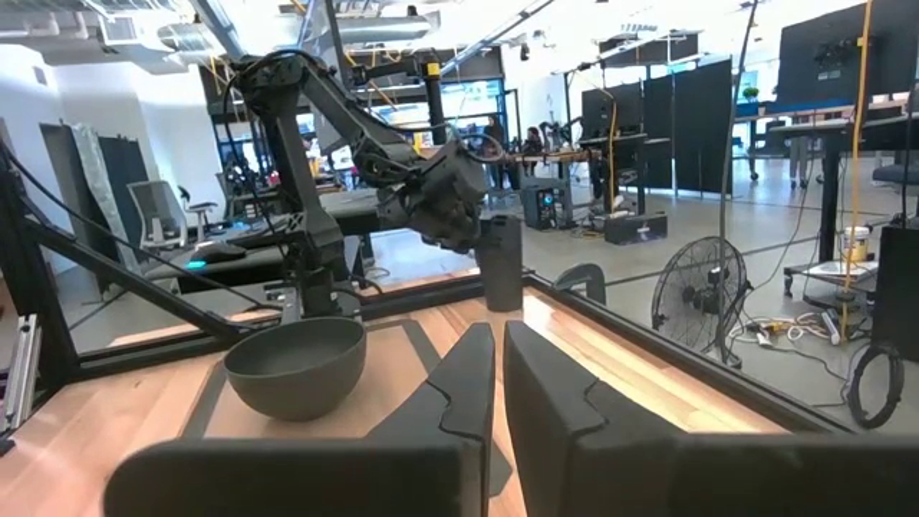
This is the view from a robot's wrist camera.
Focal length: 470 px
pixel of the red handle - not visible
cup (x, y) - column 501, row 262
